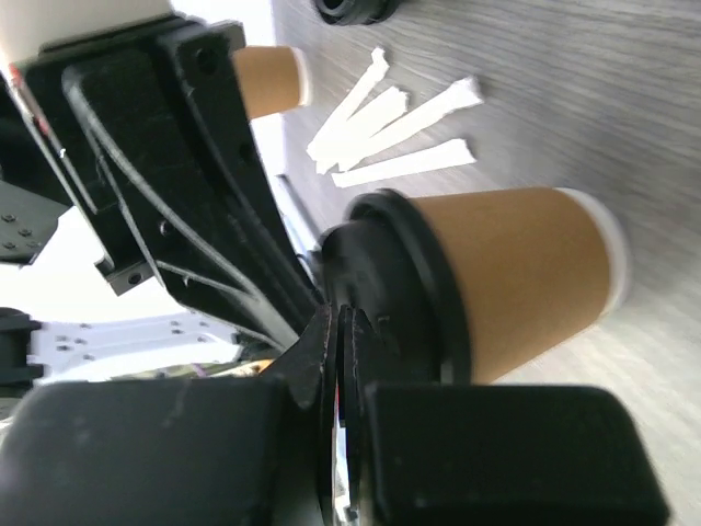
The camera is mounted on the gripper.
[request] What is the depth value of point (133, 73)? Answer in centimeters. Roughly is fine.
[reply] 13 cm
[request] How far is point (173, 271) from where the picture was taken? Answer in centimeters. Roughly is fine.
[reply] 17 cm
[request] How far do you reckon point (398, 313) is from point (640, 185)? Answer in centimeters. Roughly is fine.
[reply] 10 cm
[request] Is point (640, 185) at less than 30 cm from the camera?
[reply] Yes
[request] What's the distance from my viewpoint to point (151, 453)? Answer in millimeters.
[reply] 31 mm
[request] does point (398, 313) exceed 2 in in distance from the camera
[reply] Yes
